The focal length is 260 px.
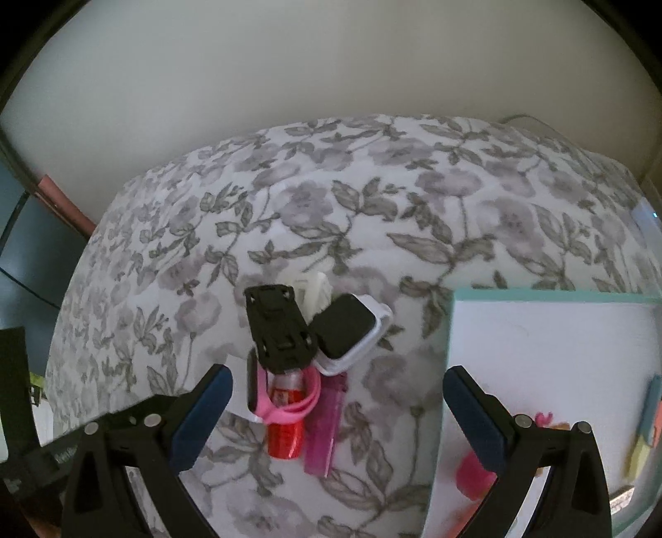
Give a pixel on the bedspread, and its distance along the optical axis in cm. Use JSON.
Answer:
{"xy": [455, 199], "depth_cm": 21.6}

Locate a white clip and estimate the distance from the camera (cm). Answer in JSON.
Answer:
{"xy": [310, 290], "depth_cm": 18.1}

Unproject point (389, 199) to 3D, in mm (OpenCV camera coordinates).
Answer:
(53, -90, 233)

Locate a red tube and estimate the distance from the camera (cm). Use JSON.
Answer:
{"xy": [284, 439], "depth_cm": 15.0}

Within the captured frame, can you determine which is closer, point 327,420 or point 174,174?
point 327,420

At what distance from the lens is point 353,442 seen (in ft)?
0.511

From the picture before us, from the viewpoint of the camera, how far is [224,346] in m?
0.212

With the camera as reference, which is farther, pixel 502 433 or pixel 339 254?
pixel 339 254

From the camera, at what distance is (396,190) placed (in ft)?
0.775

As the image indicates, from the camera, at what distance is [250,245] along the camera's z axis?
253 millimetres

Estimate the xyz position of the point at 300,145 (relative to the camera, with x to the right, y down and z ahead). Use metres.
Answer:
(-0.049, -0.206, 0.316)

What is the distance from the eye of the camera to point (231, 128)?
39.7 centimetres

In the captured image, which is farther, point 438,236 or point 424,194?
point 424,194

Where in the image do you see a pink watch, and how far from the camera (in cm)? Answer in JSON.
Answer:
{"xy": [286, 397], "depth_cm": 16.1}

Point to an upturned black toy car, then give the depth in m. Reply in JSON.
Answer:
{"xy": [277, 327], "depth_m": 0.146}

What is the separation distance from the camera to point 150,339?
240 millimetres

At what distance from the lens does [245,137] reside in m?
0.380

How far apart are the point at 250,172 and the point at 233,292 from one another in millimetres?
190

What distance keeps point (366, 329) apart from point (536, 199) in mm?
234

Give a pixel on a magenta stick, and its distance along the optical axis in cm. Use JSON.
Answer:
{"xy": [325, 426], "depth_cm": 15.7}

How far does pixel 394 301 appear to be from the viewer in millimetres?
191

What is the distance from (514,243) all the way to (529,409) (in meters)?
0.140
